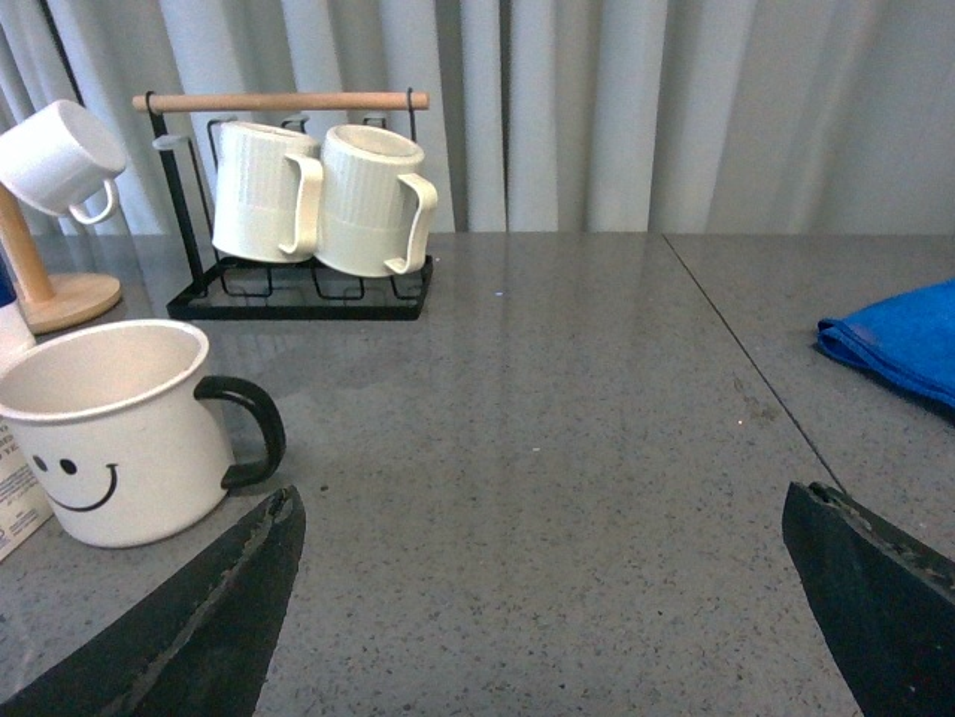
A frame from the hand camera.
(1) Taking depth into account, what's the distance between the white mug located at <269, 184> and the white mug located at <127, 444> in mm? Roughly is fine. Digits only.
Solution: 256
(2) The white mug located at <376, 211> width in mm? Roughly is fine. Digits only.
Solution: 89
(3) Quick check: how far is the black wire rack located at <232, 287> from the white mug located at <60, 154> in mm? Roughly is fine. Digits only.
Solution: 173
